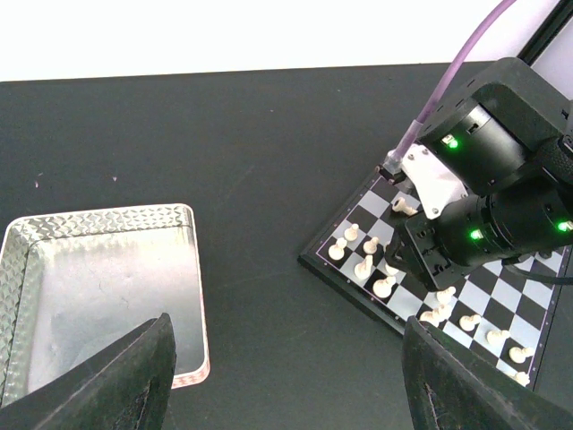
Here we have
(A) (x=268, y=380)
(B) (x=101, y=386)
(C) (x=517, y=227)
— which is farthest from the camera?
(A) (x=268, y=380)

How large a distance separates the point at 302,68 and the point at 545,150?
19.51 inches

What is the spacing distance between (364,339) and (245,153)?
0.929 ft

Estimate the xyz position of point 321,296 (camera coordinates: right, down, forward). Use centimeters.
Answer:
(3.7, 8.8, 39.1)

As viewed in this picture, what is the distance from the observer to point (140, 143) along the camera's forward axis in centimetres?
46.8

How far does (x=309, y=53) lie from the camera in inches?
25.14

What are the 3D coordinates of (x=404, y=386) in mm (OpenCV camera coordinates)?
(117, 171, 352)

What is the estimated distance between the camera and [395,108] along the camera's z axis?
0.596 m

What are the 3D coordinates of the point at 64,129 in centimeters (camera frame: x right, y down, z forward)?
(-29.7, -11.6, 46.2)

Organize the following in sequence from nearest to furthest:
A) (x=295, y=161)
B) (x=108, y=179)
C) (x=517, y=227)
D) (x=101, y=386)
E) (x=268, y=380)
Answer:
(x=101, y=386), (x=517, y=227), (x=268, y=380), (x=108, y=179), (x=295, y=161)

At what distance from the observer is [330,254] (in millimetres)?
401

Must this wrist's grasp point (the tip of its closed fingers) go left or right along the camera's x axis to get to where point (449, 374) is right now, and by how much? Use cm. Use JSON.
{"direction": "right", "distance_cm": 3.1}

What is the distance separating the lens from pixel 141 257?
14.84 inches

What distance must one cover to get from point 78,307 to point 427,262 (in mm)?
330

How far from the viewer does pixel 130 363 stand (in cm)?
7.0

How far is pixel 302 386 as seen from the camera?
13.28 inches

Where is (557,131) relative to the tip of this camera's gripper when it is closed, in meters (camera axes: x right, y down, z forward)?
(0.146, -0.080, 0.093)

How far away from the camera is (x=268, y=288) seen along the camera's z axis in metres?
0.386

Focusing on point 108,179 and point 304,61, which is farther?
point 304,61

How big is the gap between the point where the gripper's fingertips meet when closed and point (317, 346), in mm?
284

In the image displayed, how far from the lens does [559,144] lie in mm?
188

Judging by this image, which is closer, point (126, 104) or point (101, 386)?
point (101, 386)

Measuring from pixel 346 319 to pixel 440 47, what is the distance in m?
0.618

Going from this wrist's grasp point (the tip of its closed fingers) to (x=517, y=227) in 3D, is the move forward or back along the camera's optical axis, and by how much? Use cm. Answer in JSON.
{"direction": "forward", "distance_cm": 13.4}

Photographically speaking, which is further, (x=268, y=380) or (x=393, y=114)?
(x=393, y=114)

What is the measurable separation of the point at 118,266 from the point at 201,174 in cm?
15.5

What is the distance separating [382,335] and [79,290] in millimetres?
318
